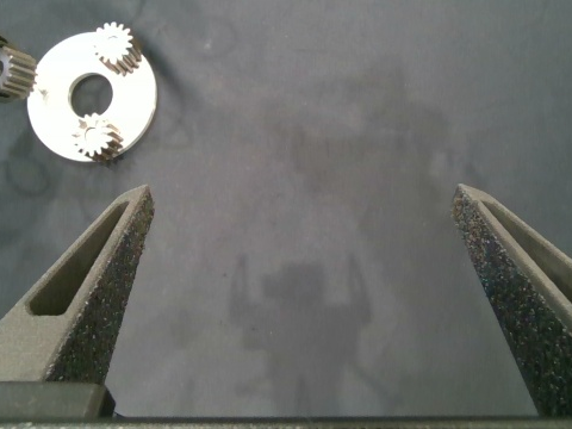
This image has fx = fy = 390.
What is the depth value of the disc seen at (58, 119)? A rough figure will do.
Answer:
It's about 39 centimetres away.
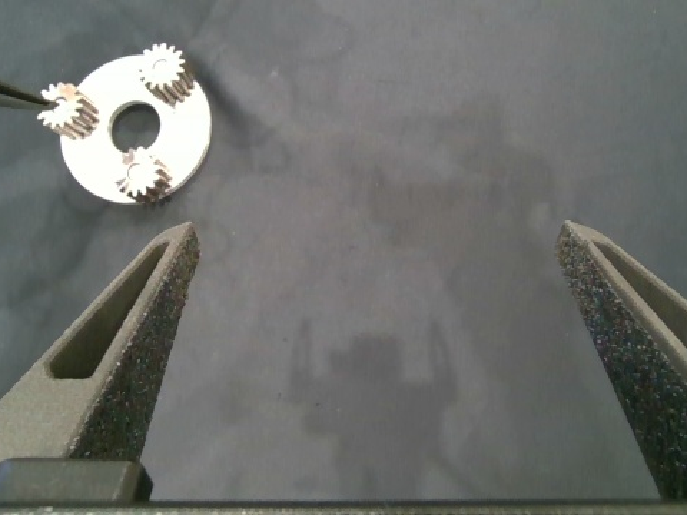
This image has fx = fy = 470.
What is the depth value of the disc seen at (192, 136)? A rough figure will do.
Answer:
It's about 40 centimetres away.
